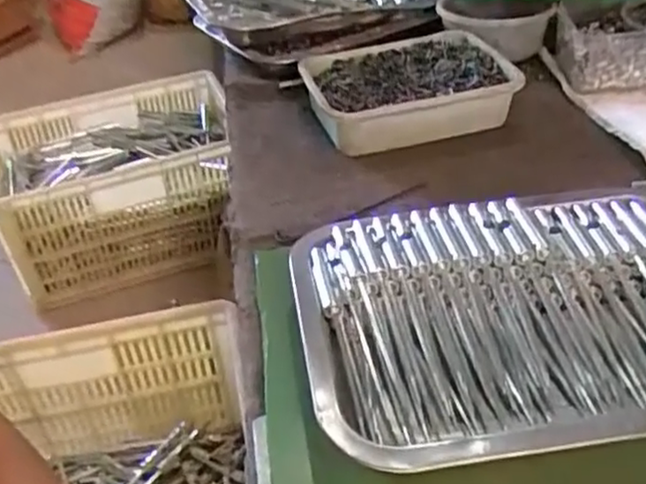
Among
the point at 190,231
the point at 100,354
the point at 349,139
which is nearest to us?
the point at 349,139

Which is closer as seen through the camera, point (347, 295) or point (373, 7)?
point (347, 295)

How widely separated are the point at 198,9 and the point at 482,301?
1.449 ft

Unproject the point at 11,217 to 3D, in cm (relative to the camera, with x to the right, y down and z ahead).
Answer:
(-50.3, -4.0, 110.2)

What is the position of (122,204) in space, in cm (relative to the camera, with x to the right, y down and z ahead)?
(-33.9, -6.3, 115.7)

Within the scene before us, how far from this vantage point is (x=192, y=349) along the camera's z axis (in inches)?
36.26

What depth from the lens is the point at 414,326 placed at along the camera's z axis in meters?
0.404

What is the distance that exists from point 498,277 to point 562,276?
0.132 ft

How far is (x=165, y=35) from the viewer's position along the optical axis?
1906 mm

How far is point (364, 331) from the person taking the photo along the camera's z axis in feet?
1.334

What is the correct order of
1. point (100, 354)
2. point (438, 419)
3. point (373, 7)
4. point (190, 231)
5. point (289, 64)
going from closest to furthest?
point (438, 419), point (289, 64), point (373, 7), point (100, 354), point (190, 231)

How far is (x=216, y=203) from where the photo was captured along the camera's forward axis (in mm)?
1247

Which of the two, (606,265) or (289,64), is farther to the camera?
(289,64)

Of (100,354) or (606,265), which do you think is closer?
(606,265)

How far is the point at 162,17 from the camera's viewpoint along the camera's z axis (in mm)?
1879

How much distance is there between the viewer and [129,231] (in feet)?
3.987

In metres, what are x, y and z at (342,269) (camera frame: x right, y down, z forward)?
(0.012, 0.016, 0.417)

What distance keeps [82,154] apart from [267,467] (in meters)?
1.067

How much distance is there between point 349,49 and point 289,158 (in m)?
0.130

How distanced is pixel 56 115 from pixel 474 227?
108.4cm

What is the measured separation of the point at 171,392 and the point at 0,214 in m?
0.427

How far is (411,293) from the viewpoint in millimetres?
413

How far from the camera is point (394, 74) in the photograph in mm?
631
